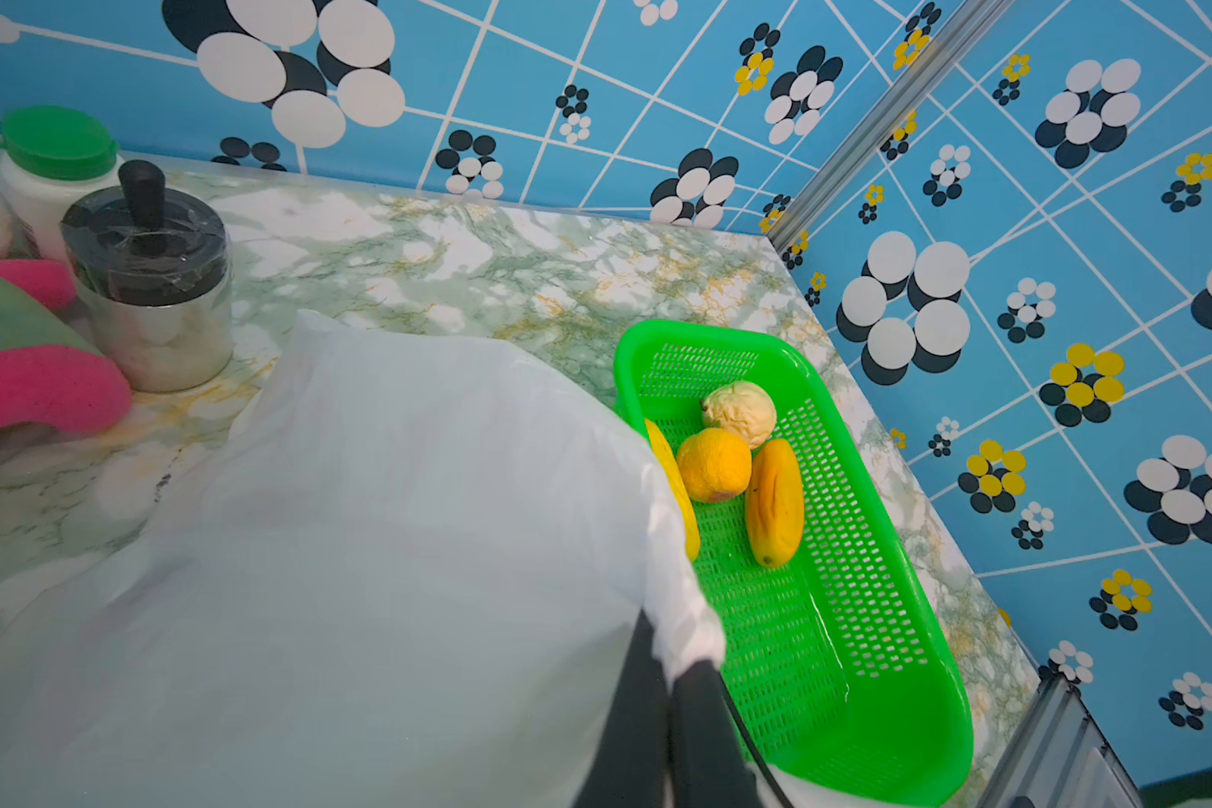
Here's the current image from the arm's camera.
Give me the width of the yellow fruit @ [776, 490], please. [m] Leave out the unit.
=> 0.056
If I'm looking through this camera, how far away is the yellow fruit @ [776, 490]? [m] Leave out the unit.
=> 0.501
